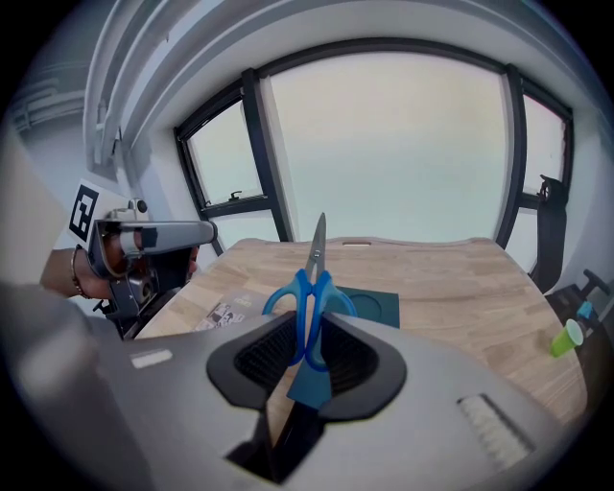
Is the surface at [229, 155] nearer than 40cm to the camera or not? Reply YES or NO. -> NO
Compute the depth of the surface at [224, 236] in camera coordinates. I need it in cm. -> 139.3cm
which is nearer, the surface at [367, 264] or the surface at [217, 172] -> The surface at [367, 264]
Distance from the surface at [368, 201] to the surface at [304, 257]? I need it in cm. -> 57.6cm
